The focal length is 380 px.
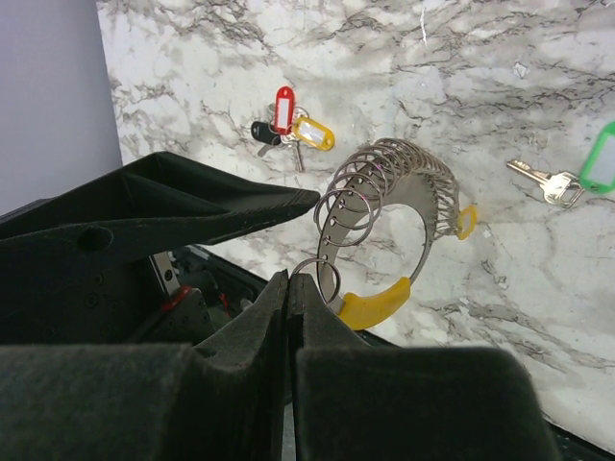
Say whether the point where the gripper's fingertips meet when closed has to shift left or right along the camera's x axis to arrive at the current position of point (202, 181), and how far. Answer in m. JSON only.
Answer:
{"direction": "left", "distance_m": 0.039}

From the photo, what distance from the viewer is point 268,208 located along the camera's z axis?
0.137m

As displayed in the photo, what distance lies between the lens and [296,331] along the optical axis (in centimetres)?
8.6

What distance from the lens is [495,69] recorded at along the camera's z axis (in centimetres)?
26.7

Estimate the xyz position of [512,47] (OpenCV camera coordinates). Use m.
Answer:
(0.139, -0.127, 0.256)

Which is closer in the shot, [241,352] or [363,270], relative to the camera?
[241,352]

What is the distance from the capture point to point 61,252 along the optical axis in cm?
11.1

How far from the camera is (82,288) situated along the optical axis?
14.2 centimetres

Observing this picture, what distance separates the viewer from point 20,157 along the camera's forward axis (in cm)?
58.9

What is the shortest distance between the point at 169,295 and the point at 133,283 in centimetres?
2.2

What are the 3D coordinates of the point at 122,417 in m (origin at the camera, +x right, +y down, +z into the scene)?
(-0.015, 0.015, 0.030)

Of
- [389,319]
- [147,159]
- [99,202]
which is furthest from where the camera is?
[389,319]

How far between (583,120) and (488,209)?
0.086 metres

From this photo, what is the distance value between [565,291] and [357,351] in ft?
1.032

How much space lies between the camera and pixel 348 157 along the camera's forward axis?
1.209ft

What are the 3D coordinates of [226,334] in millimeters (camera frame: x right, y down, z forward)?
(-19, 23, 86)

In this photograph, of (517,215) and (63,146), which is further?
(63,146)

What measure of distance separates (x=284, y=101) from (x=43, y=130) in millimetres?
455

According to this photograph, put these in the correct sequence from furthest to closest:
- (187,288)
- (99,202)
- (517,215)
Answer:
(517,215) → (187,288) → (99,202)

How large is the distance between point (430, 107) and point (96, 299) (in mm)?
271

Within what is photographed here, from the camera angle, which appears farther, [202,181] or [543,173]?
[543,173]

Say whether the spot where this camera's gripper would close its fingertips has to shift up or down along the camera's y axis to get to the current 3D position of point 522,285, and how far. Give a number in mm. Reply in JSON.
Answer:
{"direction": "down", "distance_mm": 25}

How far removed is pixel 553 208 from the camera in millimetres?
271

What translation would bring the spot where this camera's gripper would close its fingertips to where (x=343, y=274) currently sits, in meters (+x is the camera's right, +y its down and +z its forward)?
(0.045, 0.028, 0.271)

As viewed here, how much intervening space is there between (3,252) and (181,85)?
452 mm

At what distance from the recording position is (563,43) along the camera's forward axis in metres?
0.239

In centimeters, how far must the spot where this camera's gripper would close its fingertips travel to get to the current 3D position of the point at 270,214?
2.8
